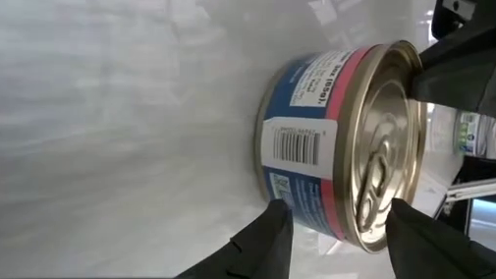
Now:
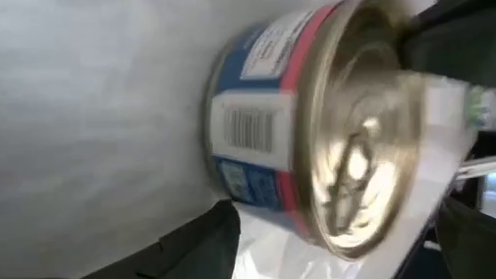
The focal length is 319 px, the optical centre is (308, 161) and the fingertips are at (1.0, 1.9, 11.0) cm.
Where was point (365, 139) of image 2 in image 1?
[382, 156]
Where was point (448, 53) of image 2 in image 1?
[447, 87]
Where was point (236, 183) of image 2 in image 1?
[282, 190]
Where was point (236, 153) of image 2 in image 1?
[284, 166]
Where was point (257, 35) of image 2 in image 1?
[302, 71]
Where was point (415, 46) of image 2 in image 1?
[420, 82]
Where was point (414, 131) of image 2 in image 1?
[417, 151]
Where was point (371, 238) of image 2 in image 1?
[384, 236]
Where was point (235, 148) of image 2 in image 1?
[283, 162]
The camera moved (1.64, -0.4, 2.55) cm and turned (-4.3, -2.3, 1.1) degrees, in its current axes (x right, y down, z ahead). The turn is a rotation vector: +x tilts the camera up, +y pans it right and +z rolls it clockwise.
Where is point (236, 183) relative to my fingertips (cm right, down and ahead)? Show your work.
In image 1: (282, 190)
Lens distortion: small
Without the rotation = (282, 190) rotated by (4.3, 2.3, -1.1) degrees = (295, 166)
Shift in x = 295 − 236 = 59 px
Pixels from centre = 295 − 308 = -13 px
Depth = (focal length × move right − pixels from centre × move ahead) / shift = (319 × 1.64 − (-13) × 2.55) / 59 = (523.16 − (-33.15)) / 59 = 556.31 / 59 = 9.4 cm
Right of the camera = (x − centre x) × depth / focal length = (236 − 308) × 9.4 / 319 = -2.1 cm
Down from the camera = (y − centre y) × depth / focal length = (183 − 161) × 9.4 / 319 = 0.6 cm
Offset = (right, down, depth) − fingertips = (-2.1, 0.6, 9.4) − (1.0, 1.9, 11.0) = (-3.1, -1.3, -1.6) cm
Between the fingers? maybe
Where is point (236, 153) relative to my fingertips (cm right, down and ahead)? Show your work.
In image 1: (284, 166)
Lens distortion: small
Without the rotation = (284, 166) rotated by (4.3, 2.3, -1.1) degrees = (297, 142)
Shift in x = 297 − 236 = 61 px
Pixels from centre = 297 − 308 = -11 px
Depth = (focal length × move right − pixels from centre × move ahead) / shift = (319 × 1.64 − (-11) × 2.55) / 61 = (523.16 − (-28.05)) / 61 = 551.21 / 61 = 9.0 cm
Right of the camera = (x − centre x) × depth / focal length = (236 − 308) × 9.0 / 319 = -2.0 cm
Down from the camera = (y − centre y) × depth / focal length = (153 − 161) × 9.0 / 319 = -0.2 cm
Offset = (right, down, depth) − fingertips = (-2.0, -0.2, 9.0) − (1.0, 1.9, 11.0) = (-3.0, -2.1, -2.0) cm
Between the fingers? no
